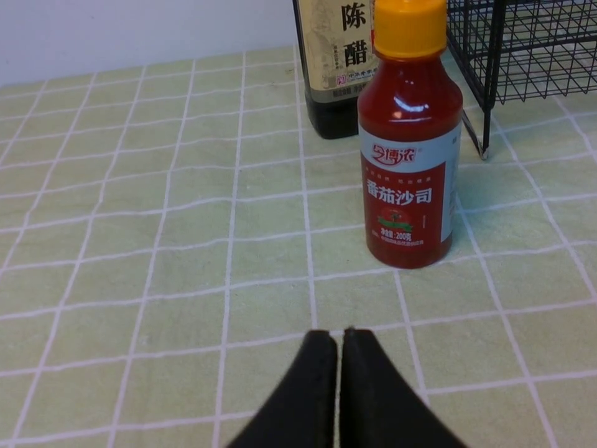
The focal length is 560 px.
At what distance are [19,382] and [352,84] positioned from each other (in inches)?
10.71

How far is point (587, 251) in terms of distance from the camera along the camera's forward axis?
1.006 feet

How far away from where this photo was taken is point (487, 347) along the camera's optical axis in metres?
0.270

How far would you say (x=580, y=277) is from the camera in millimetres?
294

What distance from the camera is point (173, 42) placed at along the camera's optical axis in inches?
21.61

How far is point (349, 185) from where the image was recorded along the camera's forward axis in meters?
0.378

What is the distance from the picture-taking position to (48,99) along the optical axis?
0.530 m

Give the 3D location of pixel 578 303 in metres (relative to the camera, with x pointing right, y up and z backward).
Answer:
(0.144, -0.041, -0.282)

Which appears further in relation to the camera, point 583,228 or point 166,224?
point 166,224

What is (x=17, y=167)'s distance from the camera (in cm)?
44.9

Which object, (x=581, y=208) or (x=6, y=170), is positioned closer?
(x=581, y=208)

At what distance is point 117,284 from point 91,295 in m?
0.015

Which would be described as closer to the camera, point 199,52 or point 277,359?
point 277,359

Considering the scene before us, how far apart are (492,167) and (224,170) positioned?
188 mm

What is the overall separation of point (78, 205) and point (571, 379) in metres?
0.325

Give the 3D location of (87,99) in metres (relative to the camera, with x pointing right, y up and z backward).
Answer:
(-0.190, 0.113, -0.522)

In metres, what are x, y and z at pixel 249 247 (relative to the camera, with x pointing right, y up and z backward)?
(-0.030, -0.015, -0.346)

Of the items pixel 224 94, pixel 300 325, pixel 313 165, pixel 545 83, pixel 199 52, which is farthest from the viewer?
pixel 199 52

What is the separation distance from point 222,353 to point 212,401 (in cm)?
2.7

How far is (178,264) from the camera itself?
0.343m

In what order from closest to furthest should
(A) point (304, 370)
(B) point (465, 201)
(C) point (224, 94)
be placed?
(A) point (304, 370) < (B) point (465, 201) < (C) point (224, 94)

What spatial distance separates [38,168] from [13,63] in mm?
172

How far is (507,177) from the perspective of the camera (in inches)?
14.25
